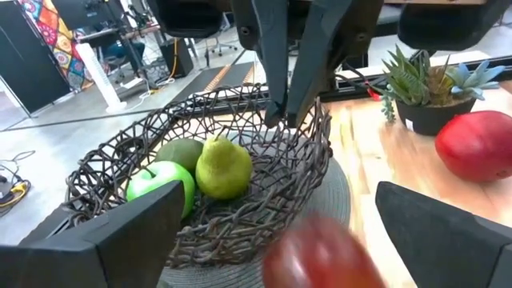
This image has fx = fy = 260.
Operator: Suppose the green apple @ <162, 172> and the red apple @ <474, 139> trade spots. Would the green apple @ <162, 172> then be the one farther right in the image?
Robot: Yes
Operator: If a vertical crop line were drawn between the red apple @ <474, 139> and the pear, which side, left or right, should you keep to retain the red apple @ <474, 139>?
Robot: Right
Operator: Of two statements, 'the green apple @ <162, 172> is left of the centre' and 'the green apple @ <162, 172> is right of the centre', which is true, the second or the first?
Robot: The first
